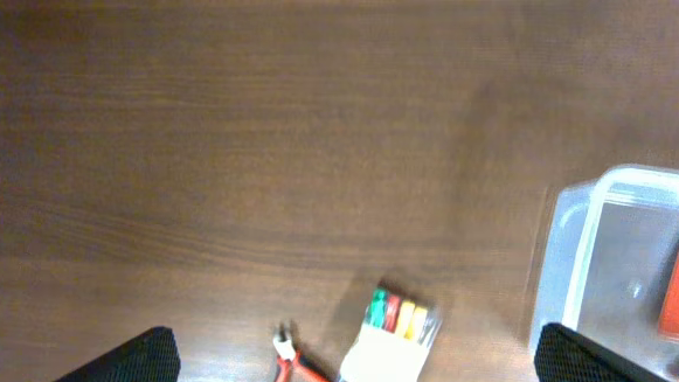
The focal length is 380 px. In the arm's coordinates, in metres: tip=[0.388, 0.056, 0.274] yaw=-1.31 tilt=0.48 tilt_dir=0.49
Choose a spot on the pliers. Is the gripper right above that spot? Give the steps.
Pliers: at (290, 360)
Spot straight below the gripper: (392, 248)
Gap right in the picture ~ -0.102 m
Gap up in the picture ~ -0.114 m
Picture right, in the arm's axes = (cos(yaw), sin(yaw)) = (cos(-1.31), sin(-1.31)) = (0.258, -0.966)
Picture up, in the arm's axes = (-sin(yaw), cos(yaw)) = (0.966, 0.258)
Move = gap right * picture right + gap up * picture up = -0.102 * (0.258, -0.966) + (-0.114) * (0.966, 0.258) = (-0.136, 0.069) m
Target = tip + move = (0.388, 0.056) + (-0.136, 0.069) = (0.252, 0.125) m
Length of the move = sqrt((-0.136)**2 + 0.069**2) = 0.153 m
Lined up (within 0.02 m)? 0.153 >= 0.02, so no
